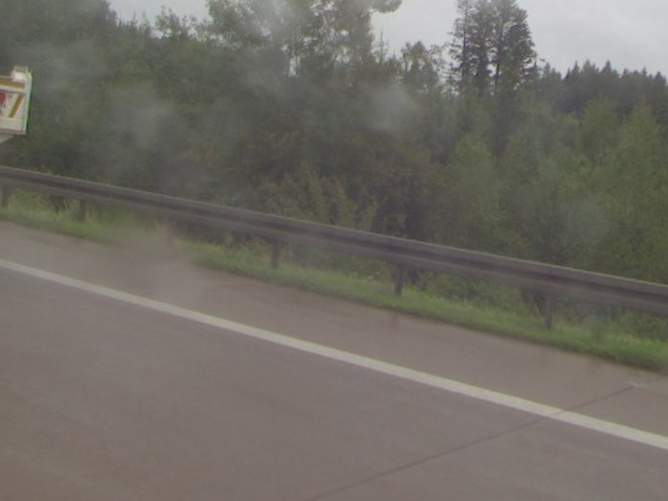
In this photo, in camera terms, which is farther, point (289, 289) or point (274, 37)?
point (274, 37)

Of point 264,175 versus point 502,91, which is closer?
point 264,175

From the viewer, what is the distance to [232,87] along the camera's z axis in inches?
1330

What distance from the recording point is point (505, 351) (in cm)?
881

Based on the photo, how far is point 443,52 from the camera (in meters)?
33.1

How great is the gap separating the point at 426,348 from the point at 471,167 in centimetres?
2496

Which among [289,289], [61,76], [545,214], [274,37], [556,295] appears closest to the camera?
[61,76]

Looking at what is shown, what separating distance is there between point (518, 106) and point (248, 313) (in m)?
47.0

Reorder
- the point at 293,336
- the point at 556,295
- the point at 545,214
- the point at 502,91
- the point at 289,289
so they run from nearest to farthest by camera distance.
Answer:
the point at 293,336 < the point at 556,295 < the point at 289,289 < the point at 545,214 < the point at 502,91

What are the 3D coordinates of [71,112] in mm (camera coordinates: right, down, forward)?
(-2429, -1243, 8915)

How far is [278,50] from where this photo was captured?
33222mm

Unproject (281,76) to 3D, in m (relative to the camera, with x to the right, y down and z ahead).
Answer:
(-1.91, -6.17, 34.50)

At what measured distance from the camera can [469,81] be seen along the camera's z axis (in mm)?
49575

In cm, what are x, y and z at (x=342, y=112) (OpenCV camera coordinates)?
(35, -472, 3329)

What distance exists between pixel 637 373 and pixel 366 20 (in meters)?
25.3

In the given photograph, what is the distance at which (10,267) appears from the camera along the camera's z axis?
1028cm

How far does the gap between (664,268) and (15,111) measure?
79.6 ft

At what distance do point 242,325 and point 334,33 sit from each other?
24.6 meters

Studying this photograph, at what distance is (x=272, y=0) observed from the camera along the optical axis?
34.5 meters

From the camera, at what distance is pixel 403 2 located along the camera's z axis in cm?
3384

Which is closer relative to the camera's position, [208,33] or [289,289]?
[289,289]

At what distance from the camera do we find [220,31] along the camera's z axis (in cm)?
3284

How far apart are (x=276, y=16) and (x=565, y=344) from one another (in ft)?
86.2
